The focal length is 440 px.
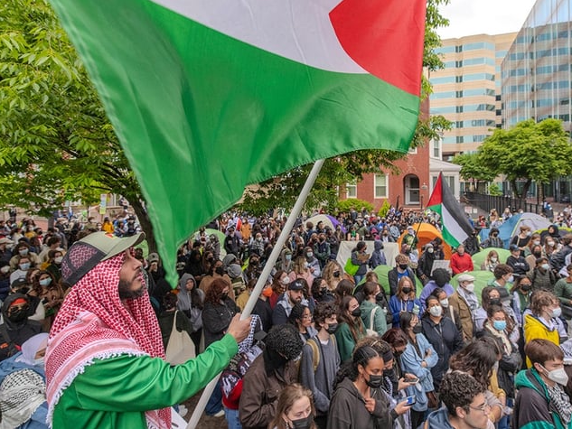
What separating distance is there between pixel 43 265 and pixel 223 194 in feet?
30.1

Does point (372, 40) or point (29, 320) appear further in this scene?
point (29, 320)

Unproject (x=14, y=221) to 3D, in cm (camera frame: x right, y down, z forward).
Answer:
(-1434, 39, 2441)

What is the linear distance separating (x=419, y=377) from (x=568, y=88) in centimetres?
5274

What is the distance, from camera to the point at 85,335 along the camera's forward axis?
2036 mm

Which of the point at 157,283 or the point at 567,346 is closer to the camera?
the point at 567,346

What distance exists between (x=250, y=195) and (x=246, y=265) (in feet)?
8.59

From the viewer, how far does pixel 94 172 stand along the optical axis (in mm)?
6653

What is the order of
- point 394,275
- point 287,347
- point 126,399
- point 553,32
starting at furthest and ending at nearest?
point 553,32 > point 394,275 > point 287,347 > point 126,399

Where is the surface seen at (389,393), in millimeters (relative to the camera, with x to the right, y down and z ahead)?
(1002, 1721, 4130)

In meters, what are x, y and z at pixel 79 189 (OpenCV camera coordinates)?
(-3.58, -0.44, 7.95)

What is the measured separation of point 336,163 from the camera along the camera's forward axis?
31.7 feet

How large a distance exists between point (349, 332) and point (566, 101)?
175ft

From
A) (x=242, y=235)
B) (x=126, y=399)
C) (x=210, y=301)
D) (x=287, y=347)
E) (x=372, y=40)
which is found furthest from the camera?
(x=242, y=235)

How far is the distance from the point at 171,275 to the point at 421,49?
9.67 ft

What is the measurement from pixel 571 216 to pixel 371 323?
67.0ft

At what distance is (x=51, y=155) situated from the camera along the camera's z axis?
22.2ft

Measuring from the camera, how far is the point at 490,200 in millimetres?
41687

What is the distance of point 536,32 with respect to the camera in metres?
53.8

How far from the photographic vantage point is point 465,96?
77416 mm

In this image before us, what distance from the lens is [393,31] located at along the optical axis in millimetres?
3185

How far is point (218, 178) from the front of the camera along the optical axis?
6.69 ft

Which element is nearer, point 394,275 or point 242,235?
point 394,275
